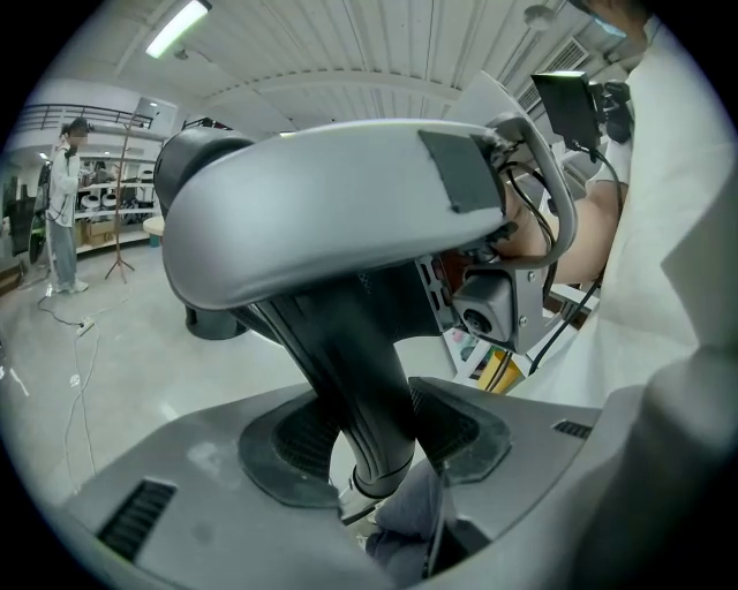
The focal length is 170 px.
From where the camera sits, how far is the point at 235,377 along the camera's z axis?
839 mm

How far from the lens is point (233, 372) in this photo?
2.782 feet

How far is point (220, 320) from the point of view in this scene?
3.488 feet

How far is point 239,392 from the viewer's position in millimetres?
801

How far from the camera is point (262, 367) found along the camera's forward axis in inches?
36.76

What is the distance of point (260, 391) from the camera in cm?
85.0

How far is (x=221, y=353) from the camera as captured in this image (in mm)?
893
